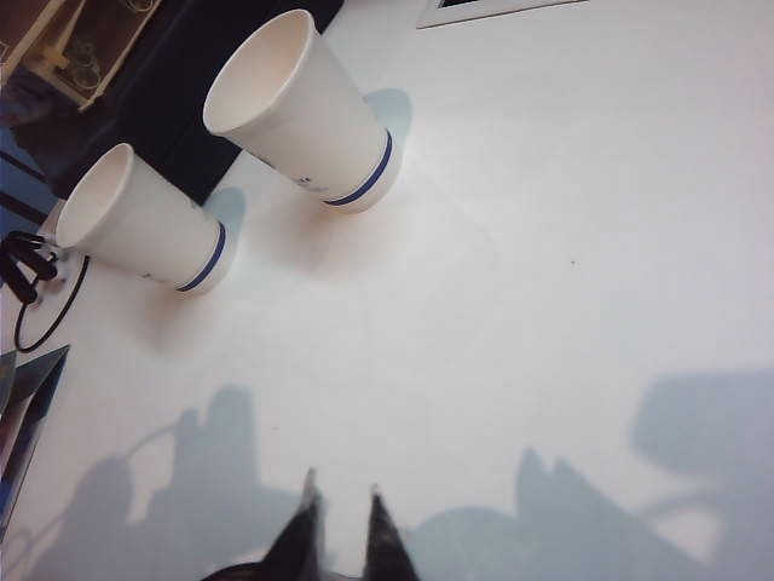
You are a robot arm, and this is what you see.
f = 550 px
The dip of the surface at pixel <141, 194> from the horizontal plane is 77 deg.
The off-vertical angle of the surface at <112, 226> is 10 deg.
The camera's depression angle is 43 deg.
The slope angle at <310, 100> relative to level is 78 deg.
